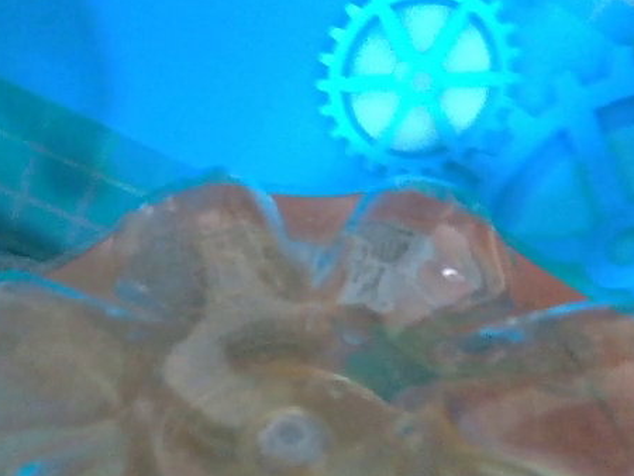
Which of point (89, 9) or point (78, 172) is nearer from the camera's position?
point (89, 9)

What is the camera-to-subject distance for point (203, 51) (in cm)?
31.7

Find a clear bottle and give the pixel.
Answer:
(288,434)

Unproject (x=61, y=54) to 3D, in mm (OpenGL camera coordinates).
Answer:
(-148, 106, -309)

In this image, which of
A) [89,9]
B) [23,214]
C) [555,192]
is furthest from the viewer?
[555,192]

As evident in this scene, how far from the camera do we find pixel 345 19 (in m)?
0.318

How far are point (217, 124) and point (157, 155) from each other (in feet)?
0.142

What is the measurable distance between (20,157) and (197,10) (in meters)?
0.143

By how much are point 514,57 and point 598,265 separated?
17.2cm

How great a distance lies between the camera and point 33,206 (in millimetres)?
347

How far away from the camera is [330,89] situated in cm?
33.5

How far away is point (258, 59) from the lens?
323mm

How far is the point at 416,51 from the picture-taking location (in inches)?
13.00

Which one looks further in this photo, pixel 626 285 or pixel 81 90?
pixel 626 285

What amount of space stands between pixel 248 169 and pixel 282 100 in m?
0.049

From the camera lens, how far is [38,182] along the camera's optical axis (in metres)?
0.341

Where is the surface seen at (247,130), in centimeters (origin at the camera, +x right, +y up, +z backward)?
(-4.4, 6.7, -34.0)

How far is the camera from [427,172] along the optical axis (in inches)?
14.33
